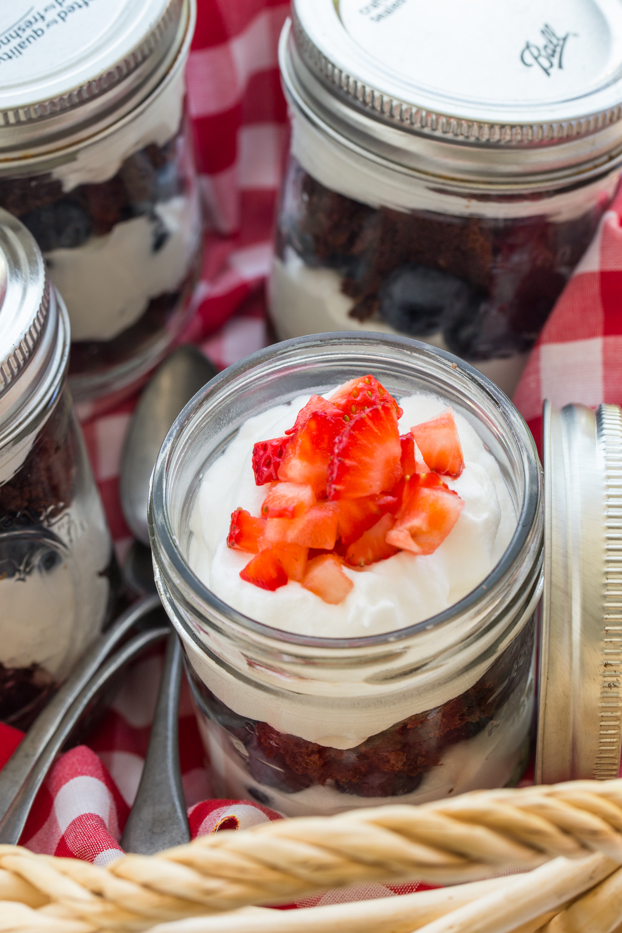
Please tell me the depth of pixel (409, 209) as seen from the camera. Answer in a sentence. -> The camera sees pixel (409, 209) at a depth of 33.9 cm.
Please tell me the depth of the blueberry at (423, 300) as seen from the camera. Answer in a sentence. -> The camera sees the blueberry at (423, 300) at a depth of 35.2 cm.
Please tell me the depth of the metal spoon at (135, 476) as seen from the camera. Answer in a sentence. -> The camera sees the metal spoon at (135, 476) at a depth of 40.5 cm.
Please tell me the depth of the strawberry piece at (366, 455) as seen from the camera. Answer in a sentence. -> The camera sees the strawberry piece at (366, 455) at a depth of 27.8 cm.
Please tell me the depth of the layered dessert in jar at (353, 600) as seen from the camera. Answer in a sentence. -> The camera sees the layered dessert in jar at (353, 600) at a depth of 27.2 cm.
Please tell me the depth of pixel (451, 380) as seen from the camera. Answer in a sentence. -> The camera sees pixel (451, 380) at a depth of 30.7 cm.
